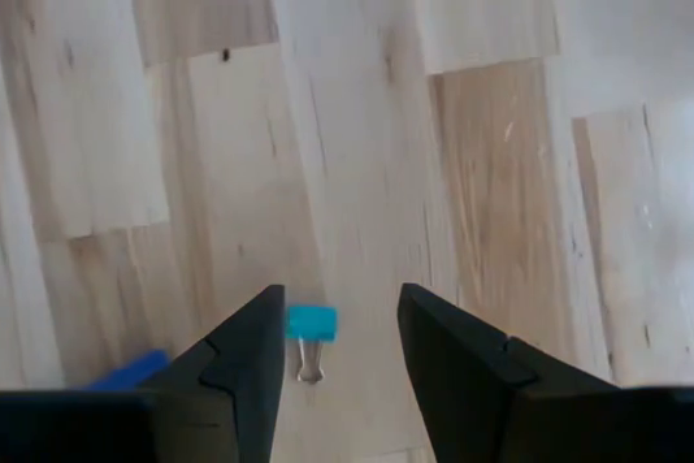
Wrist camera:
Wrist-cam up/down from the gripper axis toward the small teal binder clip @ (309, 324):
Down
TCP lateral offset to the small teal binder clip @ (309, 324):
10 millimeters to the left
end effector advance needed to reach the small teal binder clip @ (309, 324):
18 millimeters
